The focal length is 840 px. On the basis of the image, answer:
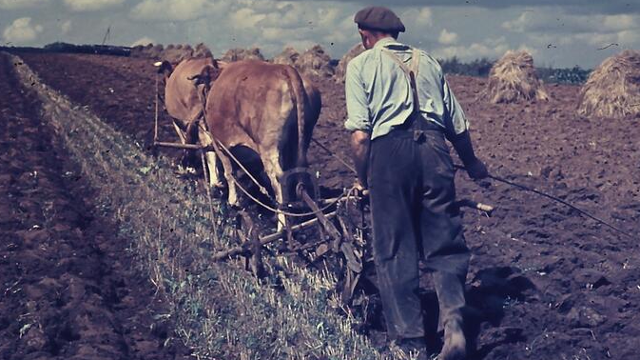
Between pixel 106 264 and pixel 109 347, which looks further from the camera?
pixel 106 264

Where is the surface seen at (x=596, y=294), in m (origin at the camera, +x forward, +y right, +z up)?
(6.33, 2.09, -0.87)

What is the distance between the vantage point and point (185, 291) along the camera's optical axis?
6.68 meters

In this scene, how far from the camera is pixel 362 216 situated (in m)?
6.32

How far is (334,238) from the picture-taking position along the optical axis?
21.1 ft

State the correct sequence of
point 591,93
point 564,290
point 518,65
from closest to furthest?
point 564,290 → point 591,93 → point 518,65

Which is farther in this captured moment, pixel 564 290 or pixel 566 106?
pixel 566 106

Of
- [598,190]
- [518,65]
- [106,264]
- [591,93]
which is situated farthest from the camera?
[518,65]

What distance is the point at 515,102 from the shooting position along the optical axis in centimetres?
2084

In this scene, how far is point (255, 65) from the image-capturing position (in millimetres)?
8513

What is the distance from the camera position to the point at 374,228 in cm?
545

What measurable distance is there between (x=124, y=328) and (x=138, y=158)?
7178 millimetres

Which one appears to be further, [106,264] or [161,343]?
[106,264]

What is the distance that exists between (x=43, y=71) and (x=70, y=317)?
34.2 metres

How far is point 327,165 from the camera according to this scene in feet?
39.0

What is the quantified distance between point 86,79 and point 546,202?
25404 mm

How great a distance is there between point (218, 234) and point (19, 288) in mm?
2285

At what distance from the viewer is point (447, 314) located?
16.8 feet

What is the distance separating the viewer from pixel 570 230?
27.1 ft

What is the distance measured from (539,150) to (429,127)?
8150 mm

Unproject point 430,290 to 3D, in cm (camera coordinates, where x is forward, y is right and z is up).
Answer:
(664, 87, -88)

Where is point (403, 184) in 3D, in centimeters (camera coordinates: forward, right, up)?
(526, 52, -3)

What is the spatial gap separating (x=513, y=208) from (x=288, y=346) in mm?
4364
